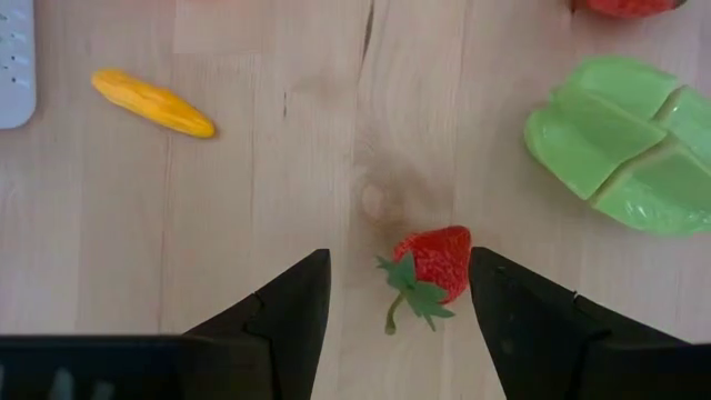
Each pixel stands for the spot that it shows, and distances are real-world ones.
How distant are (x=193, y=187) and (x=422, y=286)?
0.12 m

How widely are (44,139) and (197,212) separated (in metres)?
0.09

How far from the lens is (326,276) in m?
0.09

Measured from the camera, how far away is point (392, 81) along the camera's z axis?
0.16 m

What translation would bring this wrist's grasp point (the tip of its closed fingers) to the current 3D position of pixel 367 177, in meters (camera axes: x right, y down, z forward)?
(-0.006, -0.031, 0.054)

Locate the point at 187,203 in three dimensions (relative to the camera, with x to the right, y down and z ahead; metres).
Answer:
(-0.084, 0.000, 0.175)

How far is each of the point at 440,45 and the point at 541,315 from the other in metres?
0.13

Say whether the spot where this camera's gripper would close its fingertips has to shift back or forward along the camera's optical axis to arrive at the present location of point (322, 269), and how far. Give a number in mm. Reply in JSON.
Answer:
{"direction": "back", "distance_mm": 20}

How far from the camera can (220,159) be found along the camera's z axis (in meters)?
0.17

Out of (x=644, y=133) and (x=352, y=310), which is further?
(x=352, y=310)

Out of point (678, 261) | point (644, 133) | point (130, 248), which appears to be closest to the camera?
point (644, 133)

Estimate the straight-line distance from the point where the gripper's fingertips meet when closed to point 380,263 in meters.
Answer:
0.05

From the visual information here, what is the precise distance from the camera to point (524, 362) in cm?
6.6

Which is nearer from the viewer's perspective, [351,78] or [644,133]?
[644,133]

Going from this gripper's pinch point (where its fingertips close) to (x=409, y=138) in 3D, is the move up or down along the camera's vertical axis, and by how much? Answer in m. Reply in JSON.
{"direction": "up", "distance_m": 0.048}

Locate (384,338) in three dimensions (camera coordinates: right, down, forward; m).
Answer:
(0.012, 0.061, 0.163)

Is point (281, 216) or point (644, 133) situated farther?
point (281, 216)

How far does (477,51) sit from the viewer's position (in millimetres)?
157

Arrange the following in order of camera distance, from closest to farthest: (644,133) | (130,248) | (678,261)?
(644,133) → (678,261) → (130,248)

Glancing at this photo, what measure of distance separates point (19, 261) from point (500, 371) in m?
0.24

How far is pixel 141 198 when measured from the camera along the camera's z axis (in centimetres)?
17.8

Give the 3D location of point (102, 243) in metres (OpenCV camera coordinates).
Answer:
(-0.130, 0.020, 0.181)

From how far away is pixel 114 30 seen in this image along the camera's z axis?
17.9 centimetres

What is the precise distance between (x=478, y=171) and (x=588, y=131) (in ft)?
0.15

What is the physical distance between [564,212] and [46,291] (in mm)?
257

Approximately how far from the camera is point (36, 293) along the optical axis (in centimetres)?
18.6

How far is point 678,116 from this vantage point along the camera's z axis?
112 millimetres
